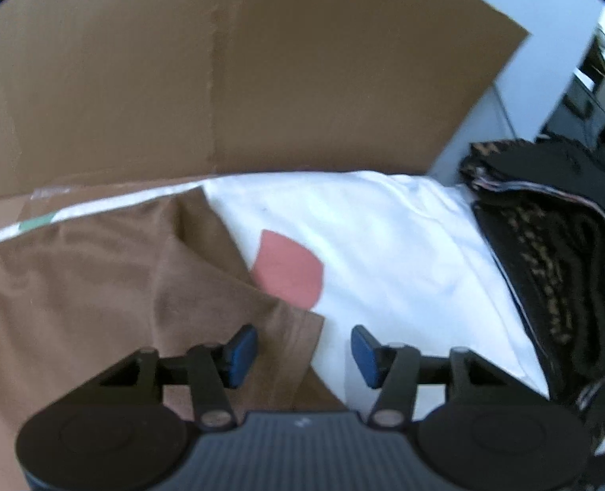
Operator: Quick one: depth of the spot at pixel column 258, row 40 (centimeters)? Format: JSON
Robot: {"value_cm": 15.9}
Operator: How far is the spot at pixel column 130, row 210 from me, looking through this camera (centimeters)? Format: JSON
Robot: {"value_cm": 19.0}
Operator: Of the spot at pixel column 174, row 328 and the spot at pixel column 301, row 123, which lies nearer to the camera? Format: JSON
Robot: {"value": "spot at pixel column 174, row 328"}
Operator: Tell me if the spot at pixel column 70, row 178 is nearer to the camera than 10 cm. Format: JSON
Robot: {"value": false}
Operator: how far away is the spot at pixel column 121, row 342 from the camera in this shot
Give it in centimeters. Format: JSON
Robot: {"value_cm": 13.9}
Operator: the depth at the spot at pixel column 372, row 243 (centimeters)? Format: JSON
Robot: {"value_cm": 22.3}
